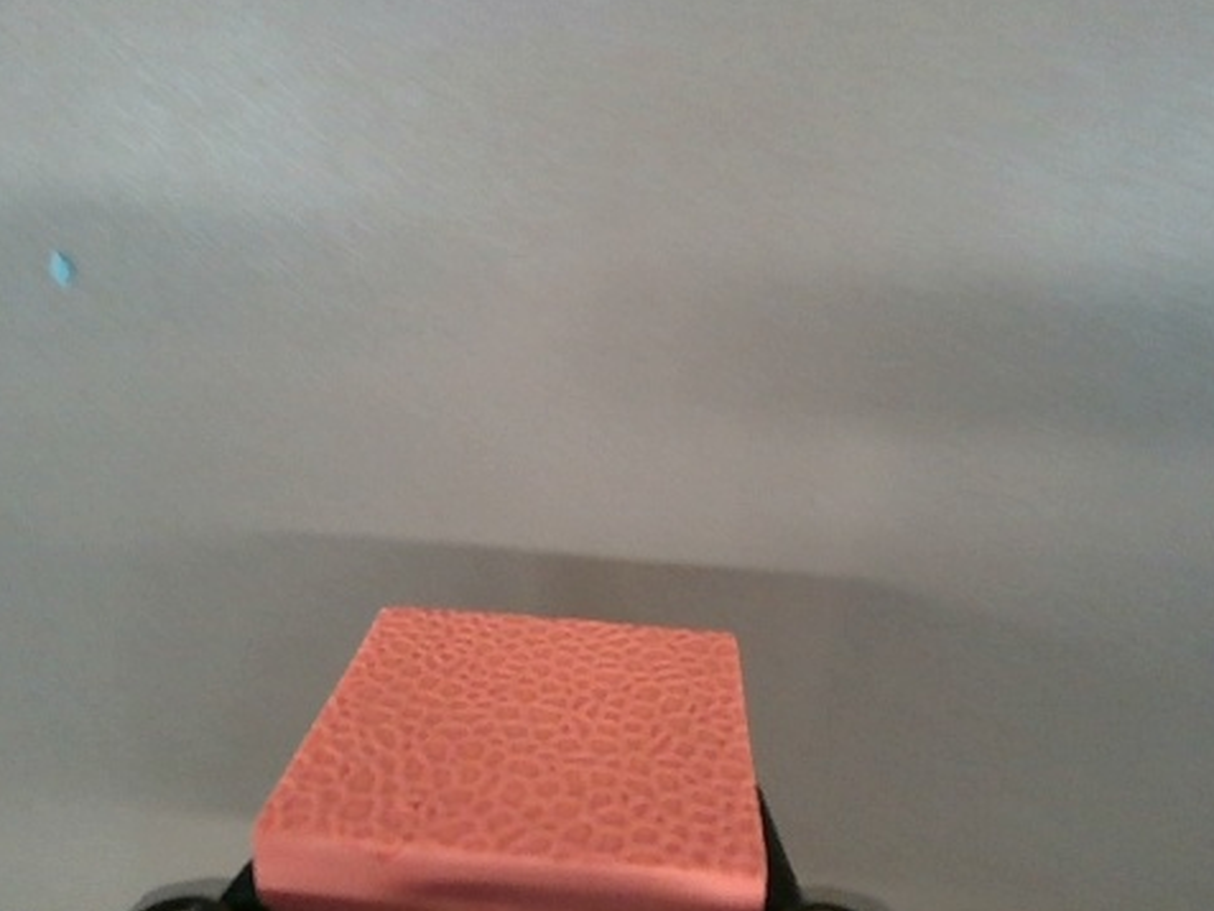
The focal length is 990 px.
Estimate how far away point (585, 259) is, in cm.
20.6
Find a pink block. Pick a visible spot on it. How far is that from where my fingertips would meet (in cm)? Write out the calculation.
Where the fingertips would meet: pixel (535, 859), depth ≈ 16.4 cm
Pink block: pixel (513, 845), depth ≈ 11.2 cm
Ahead = object depth - fingertip depth = 11.2 - 16.4 = -5.2 cm
Right of the fingertips ≈ 0.1 cm
Down from the fingertips ≈ -2.1 cm
Straight-line distance = √(ahead² + right² + down²) = √((-5.2)² + 0.1² + (-2.1)²) = 5.6 cm
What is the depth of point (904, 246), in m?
0.200
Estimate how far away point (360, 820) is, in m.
0.113
